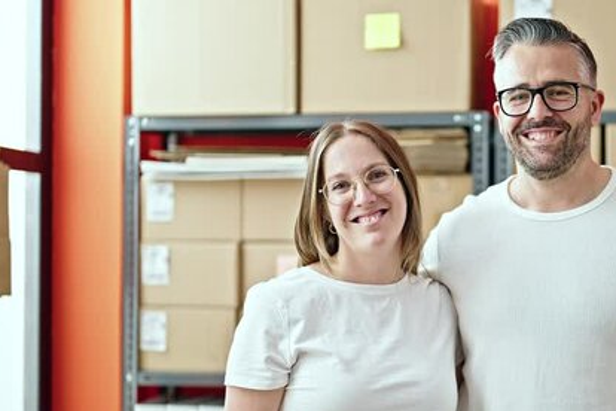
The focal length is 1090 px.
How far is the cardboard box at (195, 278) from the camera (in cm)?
300.8
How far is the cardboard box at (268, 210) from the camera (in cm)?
298.4
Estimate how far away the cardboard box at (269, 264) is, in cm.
298.4
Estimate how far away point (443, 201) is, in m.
2.910
